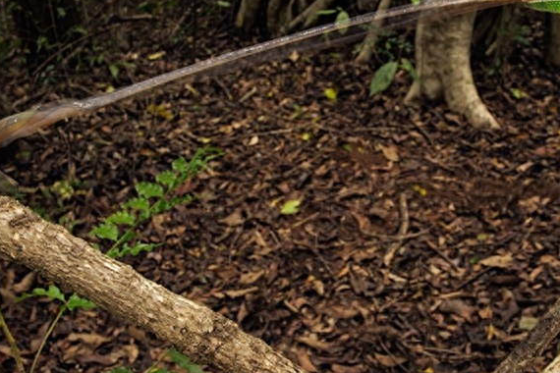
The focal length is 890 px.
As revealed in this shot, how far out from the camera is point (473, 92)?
516 cm

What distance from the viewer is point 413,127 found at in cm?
517

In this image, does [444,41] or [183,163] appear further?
[444,41]

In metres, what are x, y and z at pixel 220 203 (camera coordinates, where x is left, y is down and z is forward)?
(0.31, 0.09, 4.78)

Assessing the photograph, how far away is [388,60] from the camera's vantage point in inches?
230

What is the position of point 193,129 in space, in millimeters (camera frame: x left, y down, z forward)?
(511, -344, 5351)

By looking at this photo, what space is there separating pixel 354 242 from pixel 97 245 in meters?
1.22

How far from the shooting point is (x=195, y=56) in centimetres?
611

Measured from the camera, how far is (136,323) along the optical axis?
157 cm

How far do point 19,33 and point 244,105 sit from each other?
154 cm

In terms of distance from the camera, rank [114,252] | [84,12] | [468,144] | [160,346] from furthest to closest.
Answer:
[84,12] → [468,144] → [160,346] → [114,252]

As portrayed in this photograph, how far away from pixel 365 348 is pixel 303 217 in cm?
96

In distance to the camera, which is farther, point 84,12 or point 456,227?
point 84,12

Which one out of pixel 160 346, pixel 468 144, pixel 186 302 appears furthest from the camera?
pixel 468 144

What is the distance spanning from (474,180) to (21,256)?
3.54 meters

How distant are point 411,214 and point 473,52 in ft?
5.47

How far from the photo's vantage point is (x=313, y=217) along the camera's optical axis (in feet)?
15.1

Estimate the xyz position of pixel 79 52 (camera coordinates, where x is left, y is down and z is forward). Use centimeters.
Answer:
(128, -86, 582)

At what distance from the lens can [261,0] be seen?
20.5ft

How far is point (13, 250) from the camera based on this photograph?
1526 millimetres

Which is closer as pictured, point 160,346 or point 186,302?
point 186,302

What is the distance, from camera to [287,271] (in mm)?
4295

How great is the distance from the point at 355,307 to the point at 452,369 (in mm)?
566
